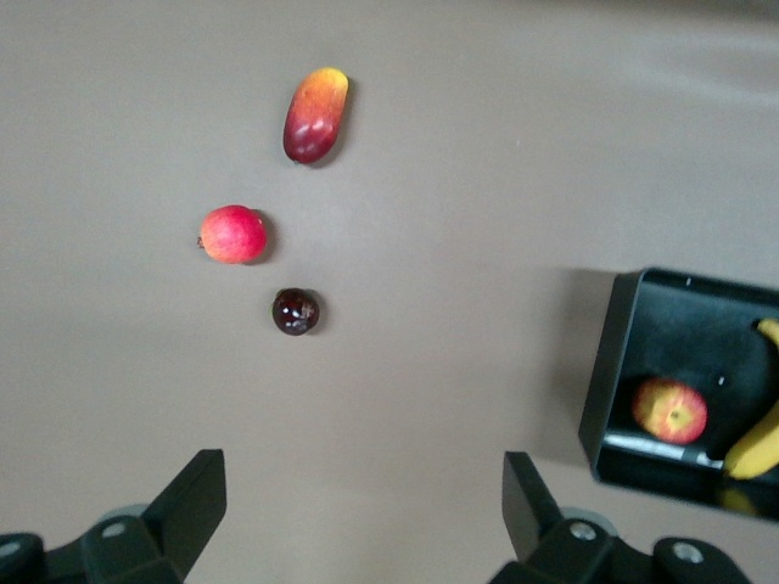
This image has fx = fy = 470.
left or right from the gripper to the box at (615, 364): Right
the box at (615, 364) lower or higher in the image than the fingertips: Higher
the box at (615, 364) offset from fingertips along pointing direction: 13 inches
